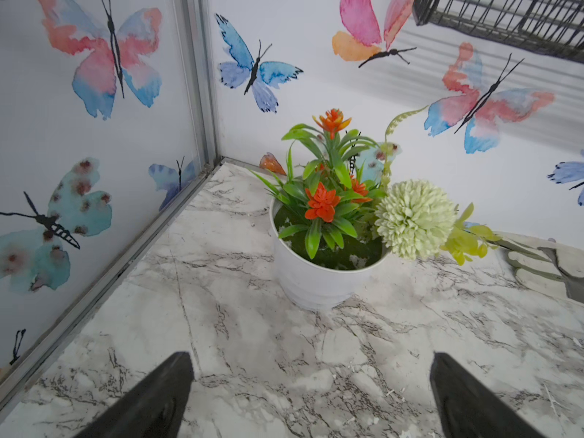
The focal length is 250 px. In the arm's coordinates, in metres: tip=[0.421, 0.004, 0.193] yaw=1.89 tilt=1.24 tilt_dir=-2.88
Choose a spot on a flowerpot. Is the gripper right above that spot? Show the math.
Flowerpot: pixel (317, 288)
Spot straight below the gripper: (272, 429)
Offset right in the picture ≈ 0.027 m
Offset up in the picture ≈ 0.089 m
Picture right, in the arm's axes = (cos(yaw), sin(yaw)) = (cos(1.89), sin(1.89)) = (-0.314, 0.949)
Picture up, in the arm's axes = (-sin(yaw), cos(yaw)) = (-0.949, -0.314)
Move = offset right × picture right + offset up × picture up = 0.027 × (-0.314, 0.949) + 0.089 × (-0.949, -0.314) = (-0.093, -0.002) m
Target = tip + move = (0.421, 0.004) + (-0.093, -0.002) = (0.328, 0.002) m
Length of the move = √((-0.093)² + (-0.002)²) = 0.093 m
Lined up (within 0.02 m)? 0.093 ≥ 0.02, so no
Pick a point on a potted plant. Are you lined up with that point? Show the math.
Potted plant: pixel (344, 213)
Spot straight below the gripper: (272, 429)
Offset right in the picture ≈ 0.037 m
Offset up in the picture ≈ 0.118 m
Picture right, in the arm's axes = (cos(yaw), sin(yaw)) = (cos(1.89), sin(1.89)) = (-0.314, 0.949)
Picture up, in the arm's axes = (-sin(yaw), cos(yaw)) = (-0.949, -0.314)
Move = offset right × picture right + offset up × picture up = 0.037 × (-0.314, 0.949) + 0.118 × (-0.949, -0.314) = (-0.124, -0.002) m
Target = tip + move = (0.421, 0.004) + (-0.124, -0.002) = (0.297, 0.002) m
Length of the move = √((-0.124)² + (-0.002)²) = 0.124 m
Lined up (within 0.02 m)? 0.124 ≥ 0.02, so no
